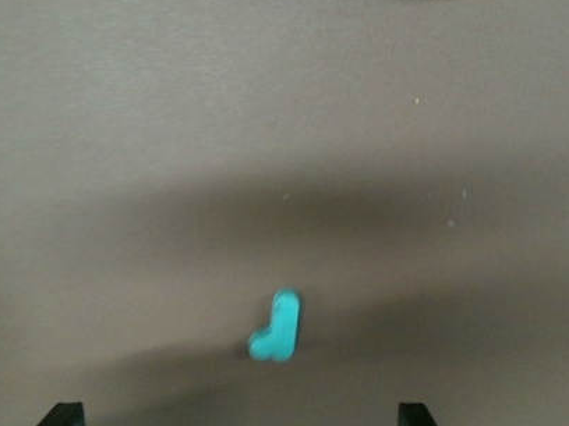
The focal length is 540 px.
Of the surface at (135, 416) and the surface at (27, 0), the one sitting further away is the surface at (135, 416).
